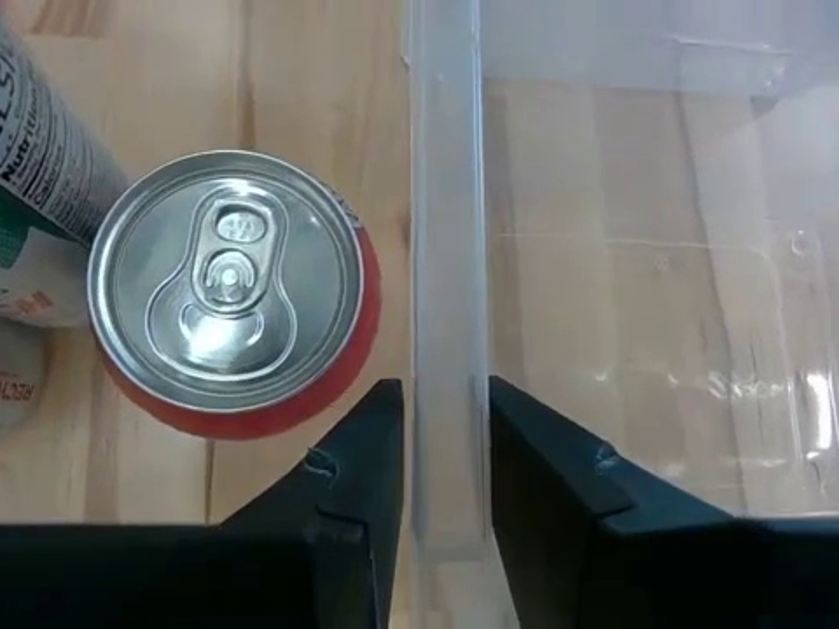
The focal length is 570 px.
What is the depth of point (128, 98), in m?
0.240
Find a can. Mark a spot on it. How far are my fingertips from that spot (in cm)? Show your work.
Where the fingertips would meet: pixel (450, 409), depth ≈ 10.9 cm
Can: pixel (235, 276), depth ≈ 11.3 cm
Ahead = object depth - fingertip depth = 11.3 - 10.9 = 0.4 cm
Right of the fingertips ≈ -4.2 cm
Down from the fingertips ≈ -2.6 cm
Total distance = sqrt(ahead^2 + right^2 + down^2) = sqrt(0.4^2 + (-4.2)^2 + (-2.6)^2) = 5.0 cm
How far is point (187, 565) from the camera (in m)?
0.036
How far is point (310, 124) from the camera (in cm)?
25.0
